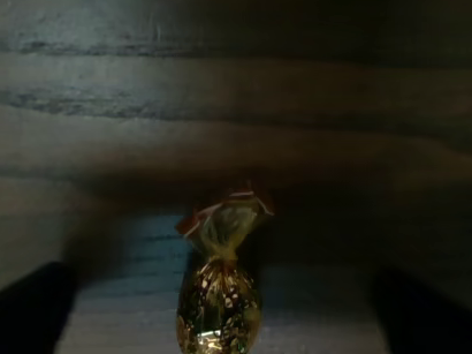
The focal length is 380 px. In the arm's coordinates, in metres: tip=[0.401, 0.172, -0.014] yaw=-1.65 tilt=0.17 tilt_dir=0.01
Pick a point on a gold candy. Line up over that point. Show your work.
Gold candy: at (220, 290)
Where the gripper would land: (228, 265)
Gap right in the picture ≈ -0.002 m
Gap up in the picture ≈ 0.003 m
Picture right, in the arm's axes = (cos(yaw), sin(yaw)) = (cos(-1.65), sin(-1.65)) = (-0.079, -0.997)
Picture up, in the arm's axes = (-sin(yaw), cos(yaw)) = (0.997, -0.079)
Move = gap right × picture right + gap up × picture up = -0.002 × (-0.079, -0.997) + 0.003 × (0.997, -0.079) = (0.003, 0.002) m
Target = tip + move = (0.401, 0.172) + (0.003, 0.002) = (0.404, 0.174) m
Distance to move = √(0.003² + 0.002²) = 0.004 m
Already lined up (within 0.02 m)? 0.004 < 0.02, so yes
